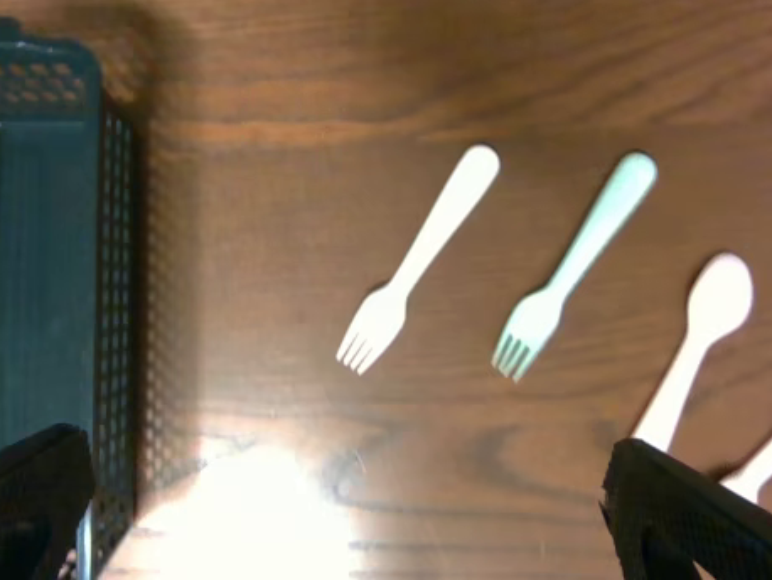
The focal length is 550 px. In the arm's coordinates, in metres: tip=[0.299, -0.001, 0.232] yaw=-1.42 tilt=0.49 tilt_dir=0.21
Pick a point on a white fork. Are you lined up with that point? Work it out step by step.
White fork: pixel (376, 324)
Where the gripper would land: (358, 355)
Error right in the image ≈ 0.012 m
Error up in the image ≈ 0.019 m
Image right, in the arm's axes = (cos(yaw), sin(yaw)) = (cos(-1.42), sin(-1.42)) = (0.150, -0.989)
Image up, in the arm's axes = (-sin(yaw), cos(yaw)) = (0.989, 0.150)
Move = error right * image right + error up * image up = 0.012 * (0.150, -0.989) + 0.019 * (0.989, 0.150) = (0.021, -0.009) m
Goal = tip + move = (0.299, -0.001) + (0.021, -0.009) = (0.320, -0.010) m
Distance to move = sqrt(0.021^2 + (-0.009)^2) = 0.023 m
Lined up (within 0.02 m)? 0.023 >= 0.02, so no
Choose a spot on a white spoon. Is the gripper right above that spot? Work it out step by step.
White spoon: pixel (722, 294)
Where the gripper would land: (358, 355)
Error right in the image ≈ 0.222 m
Error up in the image ≈ 0.038 m
Image right, in the arm's axes = (cos(yaw), sin(yaw)) = (cos(-1.42), sin(-1.42)) = (0.150, -0.989)
Image up, in the arm's axes = (-sin(yaw), cos(yaw)) = (0.989, 0.150)
Move = error right * image right + error up * image up = 0.222 * (0.150, -0.989) + 0.038 * (0.989, 0.150) = (0.071, -0.214) m
Goal = tip + move = (0.299, -0.001) + (0.071, -0.214) = (0.370, -0.215) m
Distance to move = sqrt(0.071^2 + (-0.214)^2) = 0.225 m
Lined up (within 0.02 m)? 0.225 >= 0.02, so no
